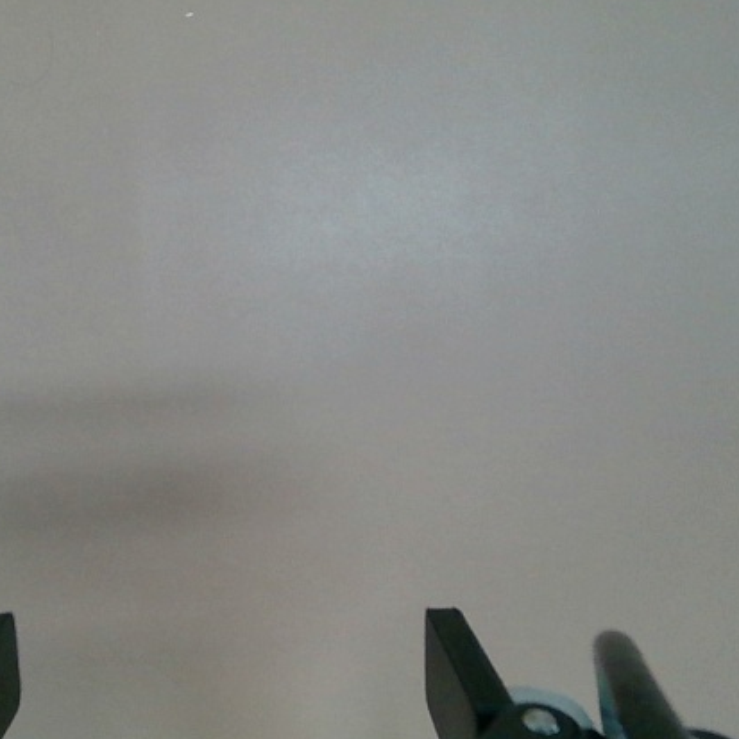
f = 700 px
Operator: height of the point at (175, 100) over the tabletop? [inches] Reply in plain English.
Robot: The point at (175, 100) is 0.0 inches above the tabletop.
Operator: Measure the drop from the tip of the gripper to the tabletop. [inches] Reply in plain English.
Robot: The fingertips are 18.6 inches off the tabletop.
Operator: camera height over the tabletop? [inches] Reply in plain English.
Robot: The camera is 24.7 inches above the tabletop.
